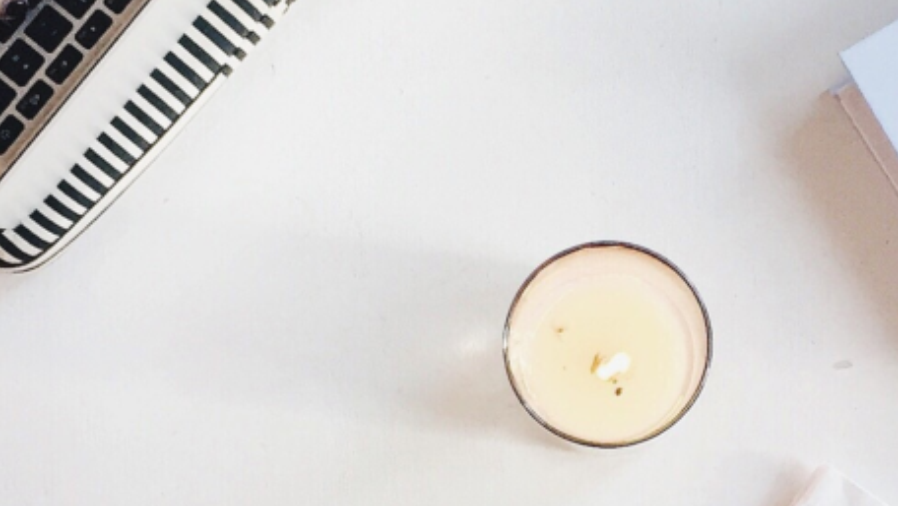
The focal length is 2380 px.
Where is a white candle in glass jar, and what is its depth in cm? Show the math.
Location: (607, 343)
Edges: (505, 359), (709, 329)
Span in the image = sqrt((709 - 505)^2 + (359 - 329)^2) = 206 px
True span: about 9.0 cm
Depth = focal length * true span / span in the image = 2380 * 9.0 / 206 = 104.0 cm
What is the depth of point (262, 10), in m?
1.018
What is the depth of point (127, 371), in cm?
103.2
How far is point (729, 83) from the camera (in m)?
1.043
